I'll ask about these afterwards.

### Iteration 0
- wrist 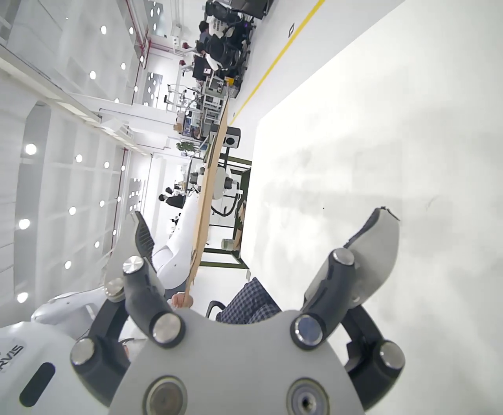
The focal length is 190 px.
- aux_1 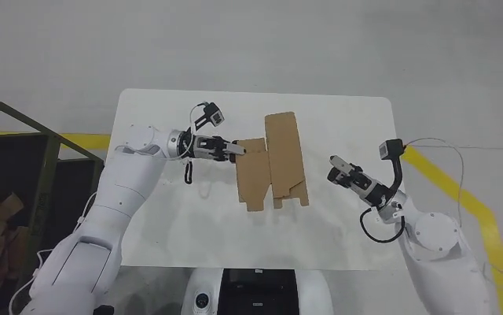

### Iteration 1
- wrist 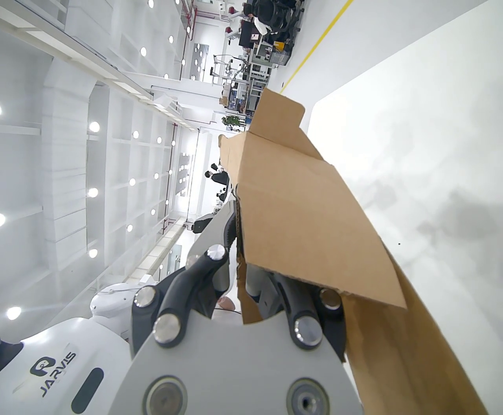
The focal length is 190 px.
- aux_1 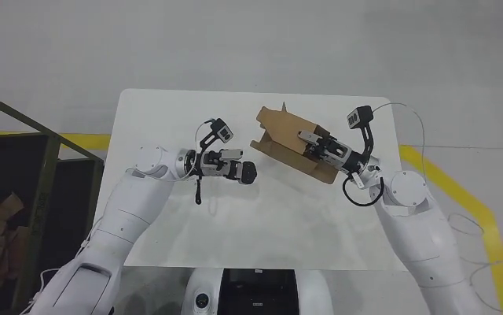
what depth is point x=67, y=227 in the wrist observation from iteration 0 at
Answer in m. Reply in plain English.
In camera coordinates, point x=67, y=227 in the wrist observation from iteration 0 has a depth of 3.94 m.
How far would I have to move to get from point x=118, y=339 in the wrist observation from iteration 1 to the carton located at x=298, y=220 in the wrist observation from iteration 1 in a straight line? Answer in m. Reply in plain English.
A straight line from point x=118, y=339 in the wrist observation from iteration 1 to the carton located at x=298, y=220 in the wrist observation from iteration 1 would be 0.49 m long.
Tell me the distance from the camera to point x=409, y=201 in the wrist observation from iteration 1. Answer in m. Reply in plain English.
The image puts point x=409, y=201 in the wrist observation from iteration 1 at a depth of 0.26 m.
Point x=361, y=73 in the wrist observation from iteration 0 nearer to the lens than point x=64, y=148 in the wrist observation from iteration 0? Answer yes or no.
Yes
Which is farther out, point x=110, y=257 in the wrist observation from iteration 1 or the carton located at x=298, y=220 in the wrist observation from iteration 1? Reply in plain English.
Of point x=110, y=257 in the wrist observation from iteration 1 and the carton located at x=298, y=220 in the wrist observation from iteration 1, the one farther from the camera is point x=110, y=257 in the wrist observation from iteration 1.
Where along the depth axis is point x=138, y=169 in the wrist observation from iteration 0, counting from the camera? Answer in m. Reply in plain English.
The camera is separated from point x=138, y=169 in the wrist observation from iteration 0 by 5.67 m.
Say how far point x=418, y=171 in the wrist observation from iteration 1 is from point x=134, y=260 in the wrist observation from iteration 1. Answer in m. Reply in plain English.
Measured point to point, point x=418, y=171 in the wrist observation from iteration 1 and point x=134, y=260 in the wrist observation from iteration 1 are 6.37 m apart.
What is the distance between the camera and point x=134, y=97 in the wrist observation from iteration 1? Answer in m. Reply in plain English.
The camera is separated from point x=134, y=97 in the wrist observation from iteration 1 by 4.28 m.
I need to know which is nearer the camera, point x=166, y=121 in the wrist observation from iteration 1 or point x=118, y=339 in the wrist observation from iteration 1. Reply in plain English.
Between point x=166, y=121 in the wrist observation from iteration 1 and point x=118, y=339 in the wrist observation from iteration 1, the one that comes first in depth is point x=118, y=339 in the wrist observation from iteration 1.
